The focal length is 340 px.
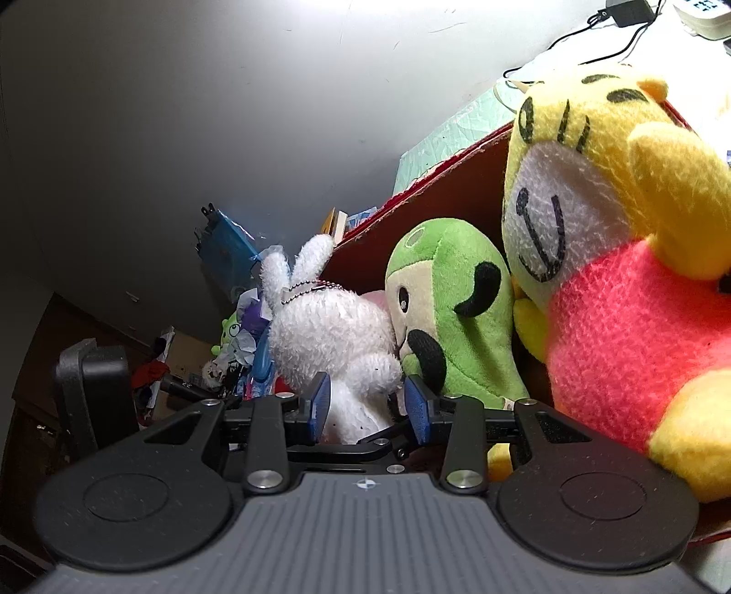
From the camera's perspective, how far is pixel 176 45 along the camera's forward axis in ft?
1.478

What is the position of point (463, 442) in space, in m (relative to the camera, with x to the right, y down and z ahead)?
(0.021, 0.033, 0.070)

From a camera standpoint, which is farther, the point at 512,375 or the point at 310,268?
the point at 310,268

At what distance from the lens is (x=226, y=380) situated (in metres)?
0.921

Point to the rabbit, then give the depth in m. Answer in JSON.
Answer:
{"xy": [329, 329], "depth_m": 0.179}

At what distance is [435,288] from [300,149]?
60.5cm

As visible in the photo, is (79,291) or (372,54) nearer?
(372,54)

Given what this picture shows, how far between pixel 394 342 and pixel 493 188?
0.111 m

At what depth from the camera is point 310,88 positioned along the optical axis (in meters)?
0.536

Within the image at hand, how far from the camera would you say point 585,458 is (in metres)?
0.055

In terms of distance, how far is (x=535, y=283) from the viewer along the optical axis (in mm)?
125

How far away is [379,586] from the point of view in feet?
0.108

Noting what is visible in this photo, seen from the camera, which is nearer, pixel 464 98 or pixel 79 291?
pixel 464 98

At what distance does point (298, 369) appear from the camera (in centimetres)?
18.4

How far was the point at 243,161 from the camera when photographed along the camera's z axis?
2.297ft

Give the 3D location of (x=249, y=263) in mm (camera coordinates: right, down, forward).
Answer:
(-309, -86, 854)

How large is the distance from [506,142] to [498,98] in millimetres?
355

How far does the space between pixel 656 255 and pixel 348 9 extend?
56.4 cm
